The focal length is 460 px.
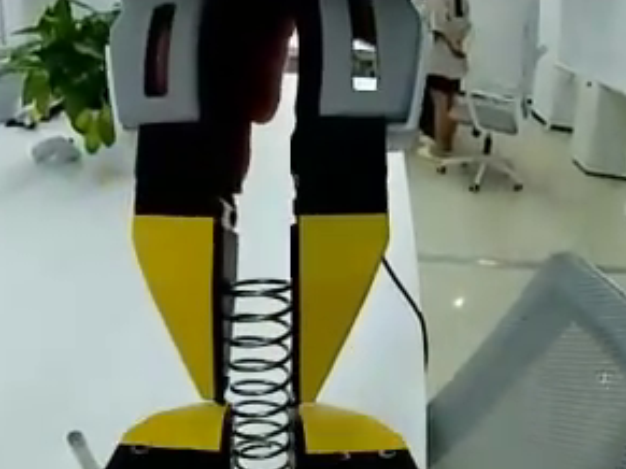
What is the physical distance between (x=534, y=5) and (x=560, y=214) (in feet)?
9.869

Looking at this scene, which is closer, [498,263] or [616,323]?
[616,323]

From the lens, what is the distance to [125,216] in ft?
2.087

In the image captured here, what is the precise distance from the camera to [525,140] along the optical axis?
3936mm

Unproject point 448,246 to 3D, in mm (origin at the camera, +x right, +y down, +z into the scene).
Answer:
(678, 66, 2207)

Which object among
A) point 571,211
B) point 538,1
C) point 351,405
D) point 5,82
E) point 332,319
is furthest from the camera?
point 538,1

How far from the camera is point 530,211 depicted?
259.1 cm

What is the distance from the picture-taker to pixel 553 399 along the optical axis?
10.13 inches

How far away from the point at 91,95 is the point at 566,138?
15.237ft

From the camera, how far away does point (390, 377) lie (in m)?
0.384

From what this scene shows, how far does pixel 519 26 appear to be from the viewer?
460.3 centimetres

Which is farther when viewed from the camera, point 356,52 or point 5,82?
point 5,82

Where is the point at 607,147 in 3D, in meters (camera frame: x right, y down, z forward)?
(2.410, -0.639, 3.078)

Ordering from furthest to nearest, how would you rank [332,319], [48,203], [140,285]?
[48,203] > [140,285] > [332,319]

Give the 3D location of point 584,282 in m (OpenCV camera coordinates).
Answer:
(0.176, 0.034, 0.256)

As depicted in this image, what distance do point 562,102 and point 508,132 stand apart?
2208 millimetres

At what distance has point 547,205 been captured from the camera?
8.749ft

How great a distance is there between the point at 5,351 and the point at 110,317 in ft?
0.392

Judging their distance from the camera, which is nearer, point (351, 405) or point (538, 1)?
point (351, 405)

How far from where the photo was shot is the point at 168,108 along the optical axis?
0.101 meters

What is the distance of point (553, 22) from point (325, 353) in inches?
203.37

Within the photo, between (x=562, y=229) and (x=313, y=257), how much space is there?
2.728 m

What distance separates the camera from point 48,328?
40.4cm
